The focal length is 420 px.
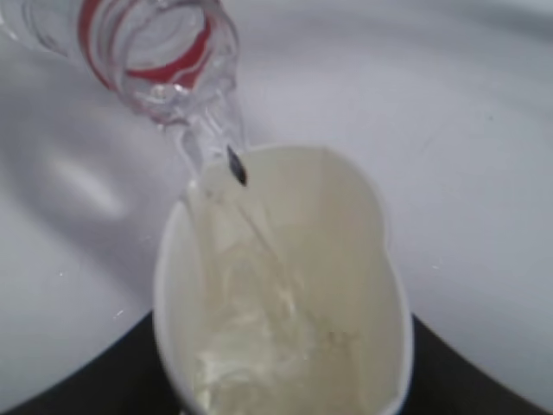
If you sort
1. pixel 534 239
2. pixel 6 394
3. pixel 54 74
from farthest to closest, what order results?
1. pixel 54 74
2. pixel 534 239
3. pixel 6 394

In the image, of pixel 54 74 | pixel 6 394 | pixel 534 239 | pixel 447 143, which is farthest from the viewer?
pixel 54 74

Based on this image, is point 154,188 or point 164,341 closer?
point 164,341

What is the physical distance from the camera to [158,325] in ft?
0.306

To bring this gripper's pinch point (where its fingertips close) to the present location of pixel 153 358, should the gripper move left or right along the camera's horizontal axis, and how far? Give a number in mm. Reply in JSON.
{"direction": "left", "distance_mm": 26}

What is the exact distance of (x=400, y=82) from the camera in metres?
0.303

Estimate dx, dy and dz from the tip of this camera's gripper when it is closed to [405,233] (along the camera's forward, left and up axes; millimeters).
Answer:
(100, -65, 11)

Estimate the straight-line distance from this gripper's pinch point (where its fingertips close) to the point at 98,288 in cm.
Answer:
12.1

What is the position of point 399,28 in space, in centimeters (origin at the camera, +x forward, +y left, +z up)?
(34.9, -10.0, 13.5)

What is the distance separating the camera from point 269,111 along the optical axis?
286 mm

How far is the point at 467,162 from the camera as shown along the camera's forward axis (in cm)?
25.2

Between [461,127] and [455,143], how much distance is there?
1.7 centimetres

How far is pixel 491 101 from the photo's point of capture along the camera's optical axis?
28.8 cm

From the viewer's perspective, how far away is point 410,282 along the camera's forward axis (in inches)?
7.97

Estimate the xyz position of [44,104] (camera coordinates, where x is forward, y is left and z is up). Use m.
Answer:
(0.294, 0.159, 0.061)

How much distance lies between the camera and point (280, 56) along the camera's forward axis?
0.326 metres

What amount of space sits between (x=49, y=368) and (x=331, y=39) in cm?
29.0

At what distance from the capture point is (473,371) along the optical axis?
3.13 inches

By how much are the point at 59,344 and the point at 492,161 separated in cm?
24.6

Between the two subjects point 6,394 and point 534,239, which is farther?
point 534,239

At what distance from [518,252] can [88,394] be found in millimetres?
207

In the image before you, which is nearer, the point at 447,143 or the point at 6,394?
the point at 6,394

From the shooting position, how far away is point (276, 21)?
0.358 m

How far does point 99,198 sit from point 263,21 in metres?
0.209

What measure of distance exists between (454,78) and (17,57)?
1.076 ft

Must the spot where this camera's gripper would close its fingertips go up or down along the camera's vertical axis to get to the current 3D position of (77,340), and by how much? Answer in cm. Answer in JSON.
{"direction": "down", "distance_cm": 3.2}

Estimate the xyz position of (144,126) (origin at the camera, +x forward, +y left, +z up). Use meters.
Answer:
(0.278, 0.086, 0.043)
